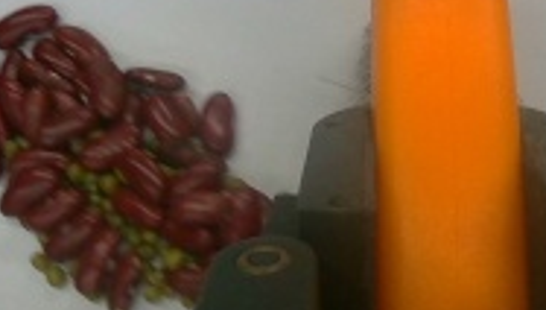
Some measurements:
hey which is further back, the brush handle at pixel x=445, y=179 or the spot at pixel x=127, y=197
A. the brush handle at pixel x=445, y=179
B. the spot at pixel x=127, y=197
B
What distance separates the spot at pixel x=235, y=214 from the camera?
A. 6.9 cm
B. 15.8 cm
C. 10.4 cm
B
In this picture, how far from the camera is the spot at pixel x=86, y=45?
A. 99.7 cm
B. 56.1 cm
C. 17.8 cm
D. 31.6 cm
C
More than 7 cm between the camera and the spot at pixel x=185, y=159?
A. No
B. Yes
B
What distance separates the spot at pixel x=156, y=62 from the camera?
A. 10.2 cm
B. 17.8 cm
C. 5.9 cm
B
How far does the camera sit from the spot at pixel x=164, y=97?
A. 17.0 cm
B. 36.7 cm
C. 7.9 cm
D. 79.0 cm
A
